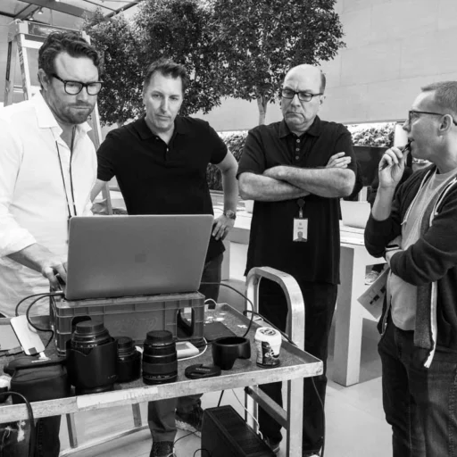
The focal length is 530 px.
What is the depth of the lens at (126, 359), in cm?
117.9
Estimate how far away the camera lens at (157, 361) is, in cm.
117.5
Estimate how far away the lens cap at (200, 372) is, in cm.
121.8
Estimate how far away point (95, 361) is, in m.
1.048
